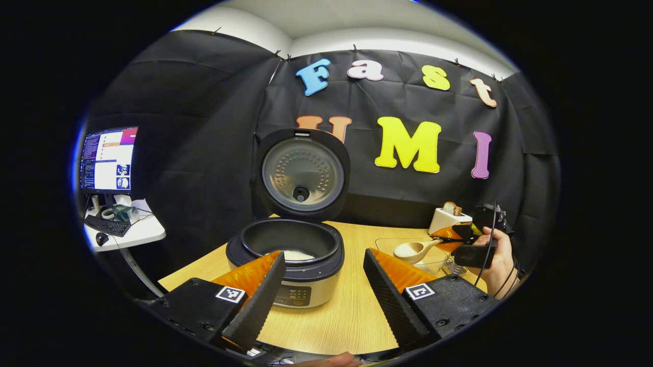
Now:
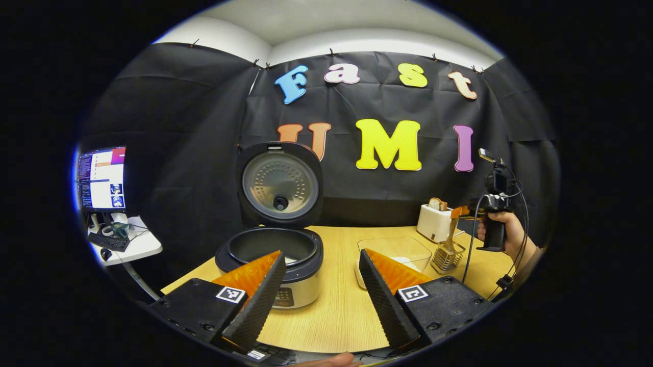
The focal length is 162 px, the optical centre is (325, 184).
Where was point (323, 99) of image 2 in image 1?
[345, 94]
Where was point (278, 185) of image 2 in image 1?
[300, 175]
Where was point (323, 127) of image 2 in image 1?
[344, 121]
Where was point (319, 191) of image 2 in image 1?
[344, 184]
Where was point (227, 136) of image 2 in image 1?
[243, 123]
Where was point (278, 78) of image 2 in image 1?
[300, 69]
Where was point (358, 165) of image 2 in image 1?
[377, 162]
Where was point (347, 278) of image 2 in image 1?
[360, 278]
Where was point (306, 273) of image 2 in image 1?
[329, 271]
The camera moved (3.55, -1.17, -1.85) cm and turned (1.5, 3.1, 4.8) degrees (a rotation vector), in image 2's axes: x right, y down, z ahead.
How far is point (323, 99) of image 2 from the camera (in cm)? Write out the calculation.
In image 1: (345, 94)
Lens distortion: too large to triangulate
Depth by eye ≈ 79.8 cm
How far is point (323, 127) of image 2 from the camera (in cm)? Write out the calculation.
In image 1: (344, 121)
Lens distortion: too large to triangulate
Depth by eye ≈ 80.9 cm
